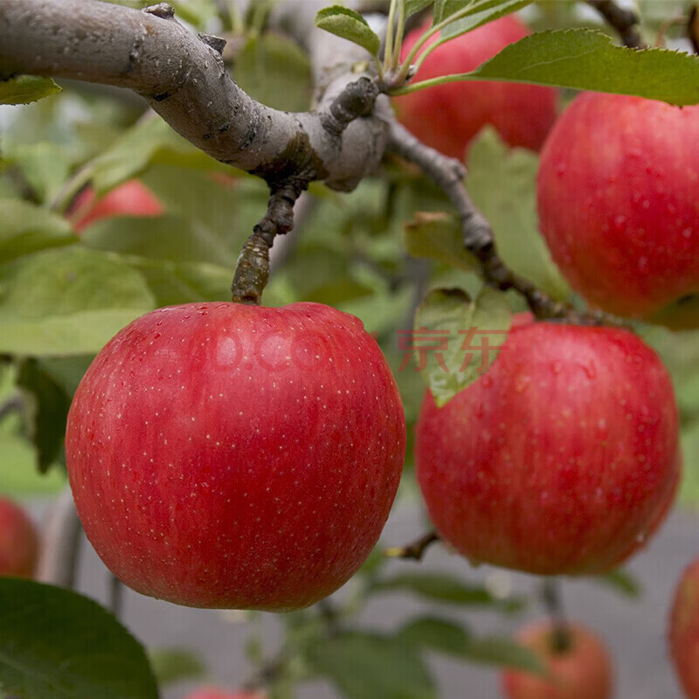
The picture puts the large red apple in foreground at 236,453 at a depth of 31cm.
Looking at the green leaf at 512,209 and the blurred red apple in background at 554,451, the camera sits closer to the blurred red apple in background.
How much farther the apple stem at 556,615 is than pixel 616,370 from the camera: 48cm.
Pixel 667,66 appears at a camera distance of 33cm.
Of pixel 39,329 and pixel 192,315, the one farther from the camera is pixel 39,329.
